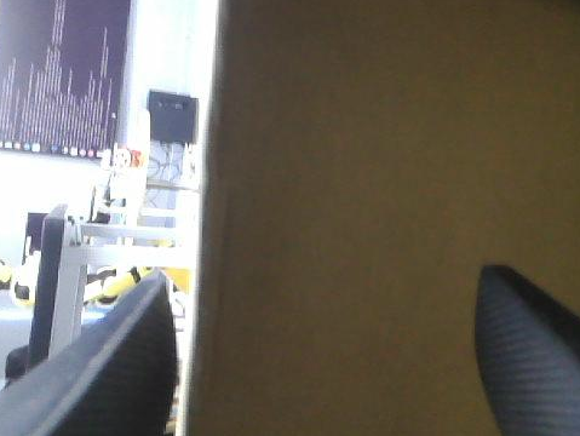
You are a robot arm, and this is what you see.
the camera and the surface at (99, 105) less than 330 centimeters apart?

Nope

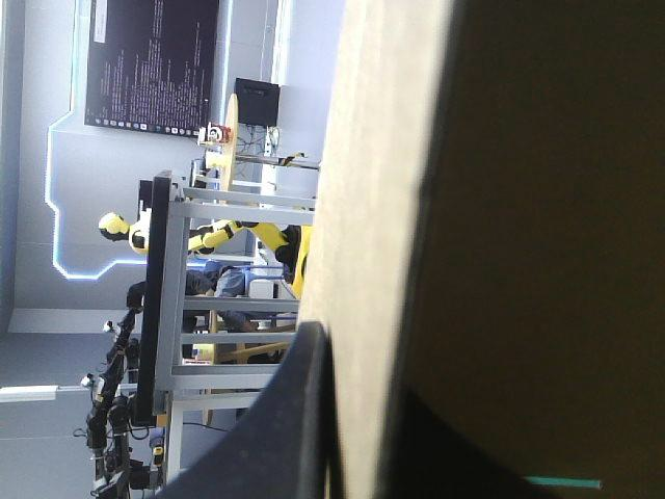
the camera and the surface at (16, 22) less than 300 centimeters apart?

Nope

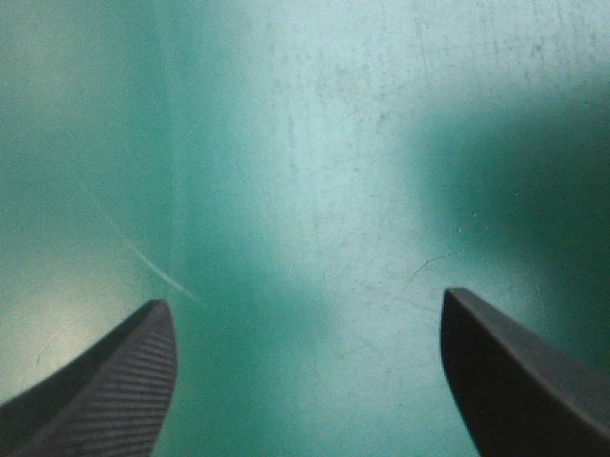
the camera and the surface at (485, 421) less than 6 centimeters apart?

Nope

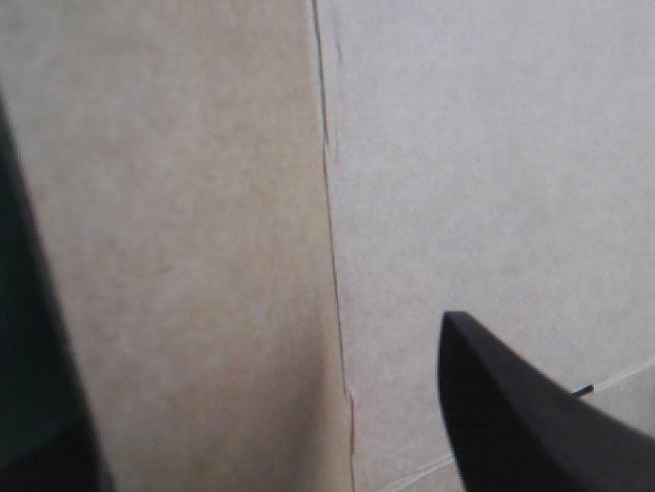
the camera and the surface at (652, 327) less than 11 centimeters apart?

Nope

